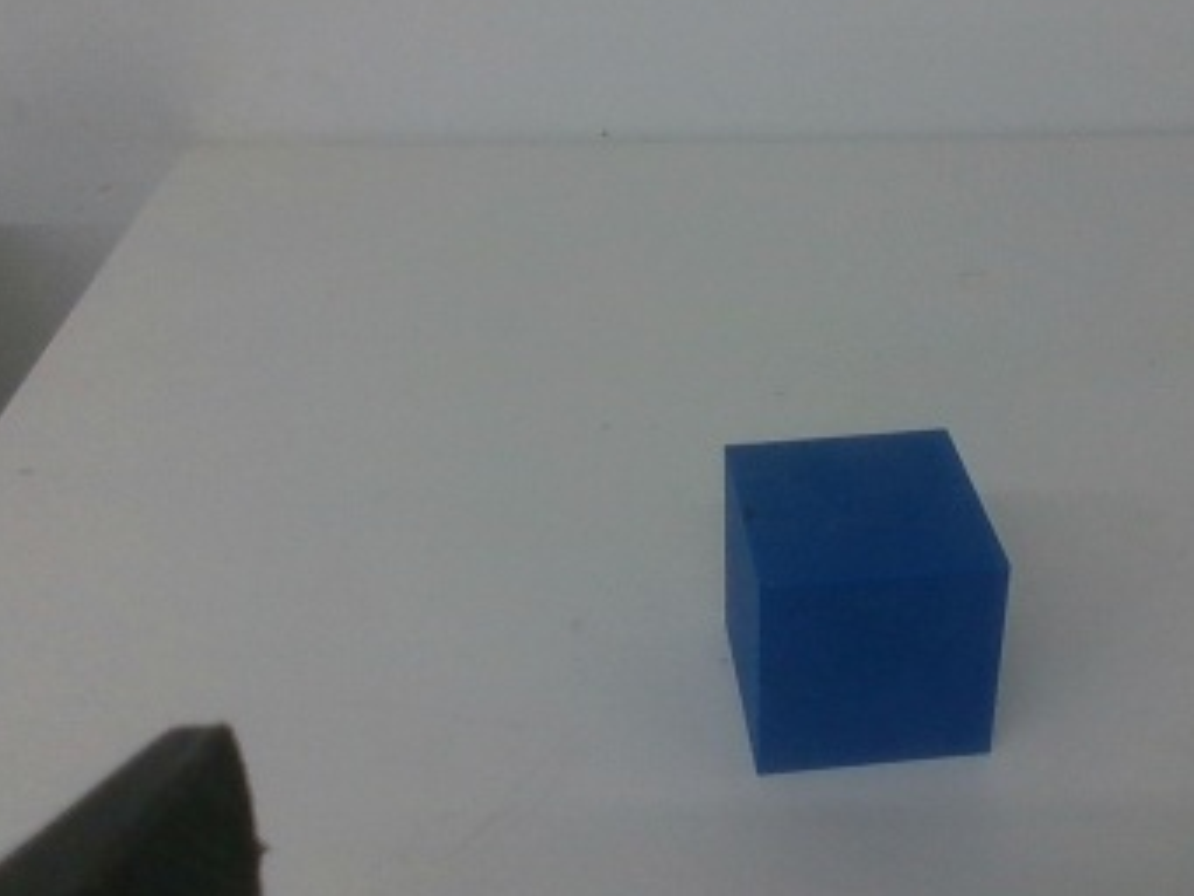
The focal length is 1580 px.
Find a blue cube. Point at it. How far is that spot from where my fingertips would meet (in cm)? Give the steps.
Where the fingertips would meet: pixel (751, 833), depth ≈ 11.9 cm
Blue cube: pixel (859, 596), depth ≈ 30.9 cm
Ahead = object depth - fingertip depth = 30.9 - 11.9 = 19.0 cm
Right of the fingertips ≈ 2.7 cm
Down from the fingertips ≈ 0.3 cm
Straight-line distance = √(ahead² + right² + down²) = √(19.0² + 2.7² + 0.3²) = 19.2 cm
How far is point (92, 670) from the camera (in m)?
0.371
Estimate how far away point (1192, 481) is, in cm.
42.7
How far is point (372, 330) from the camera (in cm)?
51.2
